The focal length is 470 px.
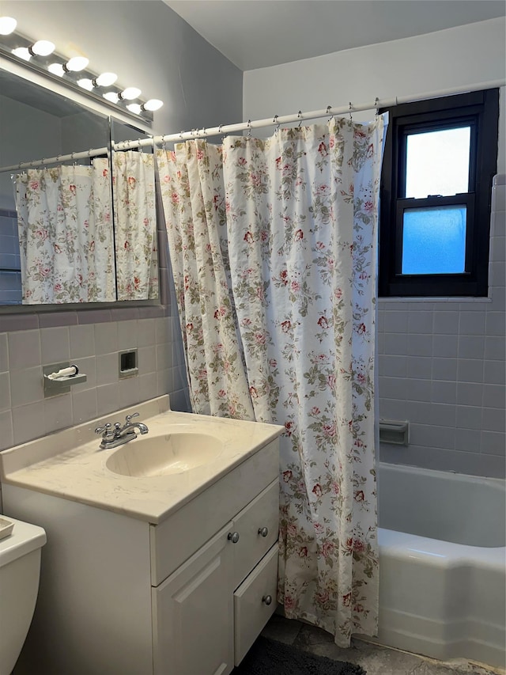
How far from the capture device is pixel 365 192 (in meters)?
1.58

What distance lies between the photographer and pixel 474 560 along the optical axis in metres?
1.62

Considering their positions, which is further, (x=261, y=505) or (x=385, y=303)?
(x=385, y=303)

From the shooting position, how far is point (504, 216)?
2.21 m

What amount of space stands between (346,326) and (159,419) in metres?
0.80

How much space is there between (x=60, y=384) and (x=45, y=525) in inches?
15.7

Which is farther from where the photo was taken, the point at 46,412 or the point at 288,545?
the point at 288,545

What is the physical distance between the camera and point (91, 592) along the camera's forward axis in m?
1.21

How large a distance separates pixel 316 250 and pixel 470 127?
1329 mm

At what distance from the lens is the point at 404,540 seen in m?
1.73

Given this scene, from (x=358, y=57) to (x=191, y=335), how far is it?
1.66 metres

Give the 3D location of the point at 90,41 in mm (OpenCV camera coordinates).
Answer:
(-554, -1009, 1603)

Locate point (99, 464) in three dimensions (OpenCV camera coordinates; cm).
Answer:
(-45, 37, 137)

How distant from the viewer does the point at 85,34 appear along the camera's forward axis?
5.19 ft

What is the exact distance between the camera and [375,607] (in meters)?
1.69

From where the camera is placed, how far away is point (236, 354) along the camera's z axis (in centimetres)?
180

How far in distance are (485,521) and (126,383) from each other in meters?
1.80

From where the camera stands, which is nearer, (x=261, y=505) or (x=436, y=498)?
(x=261, y=505)

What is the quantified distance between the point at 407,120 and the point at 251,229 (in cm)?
131

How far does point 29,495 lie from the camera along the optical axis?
1266mm

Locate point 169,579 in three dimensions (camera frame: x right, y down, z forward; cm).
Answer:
(-21, 59, 115)

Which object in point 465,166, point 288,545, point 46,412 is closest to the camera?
point 46,412

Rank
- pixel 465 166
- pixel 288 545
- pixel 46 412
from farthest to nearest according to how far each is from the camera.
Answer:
1. pixel 465 166
2. pixel 288 545
3. pixel 46 412
